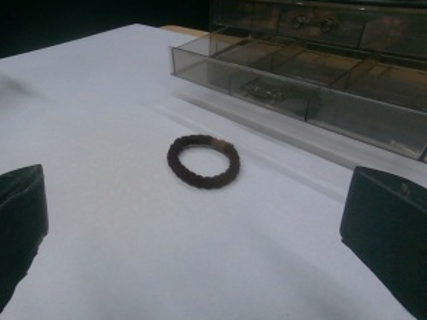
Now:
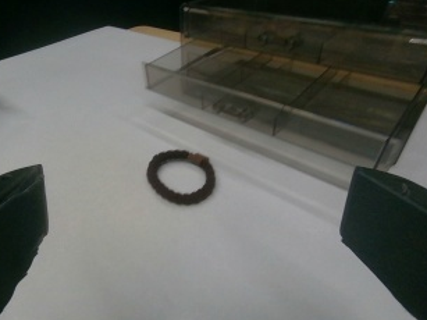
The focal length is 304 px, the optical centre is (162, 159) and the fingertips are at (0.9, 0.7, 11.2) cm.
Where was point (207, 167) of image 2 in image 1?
[231, 153]
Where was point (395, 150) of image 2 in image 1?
out of view
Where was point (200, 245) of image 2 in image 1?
[221, 229]
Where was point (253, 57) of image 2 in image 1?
[285, 48]
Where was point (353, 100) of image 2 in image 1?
[397, 90]
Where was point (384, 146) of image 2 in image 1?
out of view
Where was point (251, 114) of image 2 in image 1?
[281, 97]
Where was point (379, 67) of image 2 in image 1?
out of view
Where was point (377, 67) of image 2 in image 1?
[426, 50]
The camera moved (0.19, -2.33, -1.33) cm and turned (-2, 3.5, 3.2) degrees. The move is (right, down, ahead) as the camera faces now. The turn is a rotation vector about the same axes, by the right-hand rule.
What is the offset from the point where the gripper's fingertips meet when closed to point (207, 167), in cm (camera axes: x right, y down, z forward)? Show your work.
Same point in image 1: (231, 153)
Lens distortion: small
Without the rotation = (231, 153) rotated by (2, -3.5, -3.2) degrees = (211, 139)
Disparity in y = 139 - 167 = -28 px
Pixels from centre = 139 - 159 = -20 px
Depth = (focal length * move down - pixels from centre * move ahead) / disparity = (304 * (-2.33) - (-20) * (-1.33)) / (-28) = (-708.32 - 26.6) / (-28) = -734.92 / (-28) = 26.2 cm
Right of the camera = (x - centre x) * depth / focal length = (207 - 162) * 26.2 / 304 = 3.9 cm
Down from the camera = (y - centre y) * depth / focal length = (167 - 159) * 26.2 / 304 = 0.7 cm
Offset = (right, down, depth) - fingertips = (3.9, 0.7, 26.2) - (0.9, 0.7, 11.2) = (3.0, 0.0, 15.0) cm
Would the fingertips close on that exact spot? no
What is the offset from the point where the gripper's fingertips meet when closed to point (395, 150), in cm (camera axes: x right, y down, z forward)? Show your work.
Same point in image 1: out of view, so can't triangulate
Depth by eye ≈ 18.8 cm
Right of the camera ≈ 14.6 cm
Down from the camera ≈ -0.5 cm
Offset = (right, down, depth) - fingertips = (14.6, -0.5, 18.8) - (0.9, 0.7, 11.2) = (13.7, -1.2, 7.6) cm
Would the fingertips close on that exact spot? no
